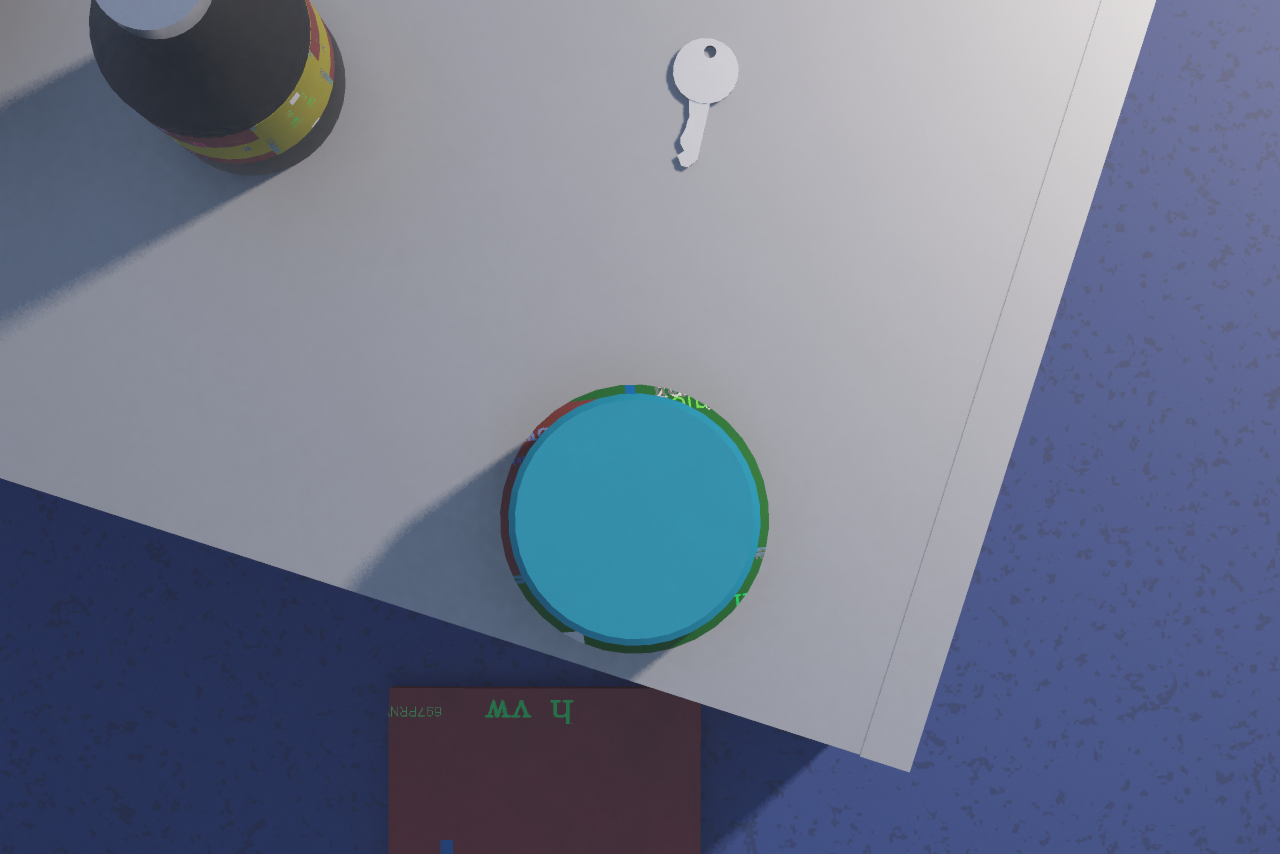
- distance camera the key @ (702, 88)
- 1.08m
- Verify: the jar @ (634, 519) has smaller depth from the camera than the spot at pixel (627, 812). Reply YES or NO.
- YES
- Measure how far the spot at pixel (1130, 107) and the spot at pixel (627, 812) are from each other.
- 0.34m
- Checking: how far is the key @ (702, 88) from the spot at pixel (651, 788)?
- 0.35m
